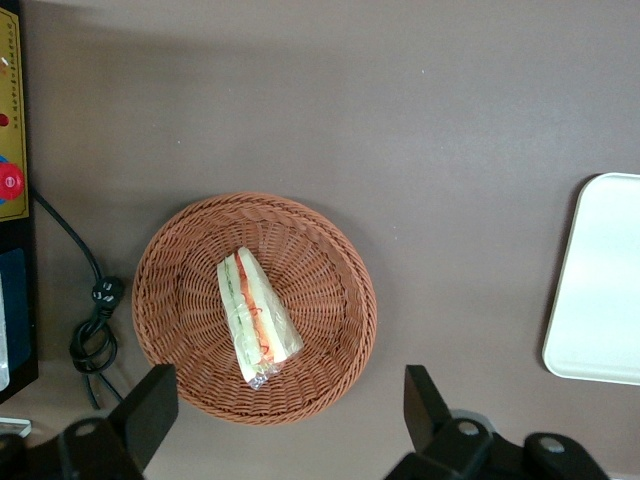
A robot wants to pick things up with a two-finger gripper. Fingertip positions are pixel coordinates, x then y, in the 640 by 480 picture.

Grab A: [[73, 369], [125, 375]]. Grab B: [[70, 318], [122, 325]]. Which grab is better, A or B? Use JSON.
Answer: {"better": "B", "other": "slips"}

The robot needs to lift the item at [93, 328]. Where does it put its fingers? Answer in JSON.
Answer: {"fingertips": [[76, 315], [120, 325]]}

